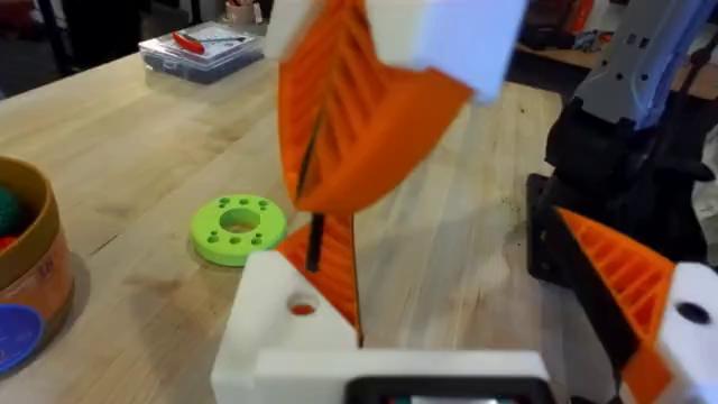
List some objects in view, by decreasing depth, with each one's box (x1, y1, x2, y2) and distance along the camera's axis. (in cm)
1. clear plastic box: [139, 22, 264, 84]; 68.0 cm
2. lime green plastic disc: [191, 194, 287, 267]; 37.7 cm
3. brown round container: [0, 157, 74, 350]; 25.3 cm

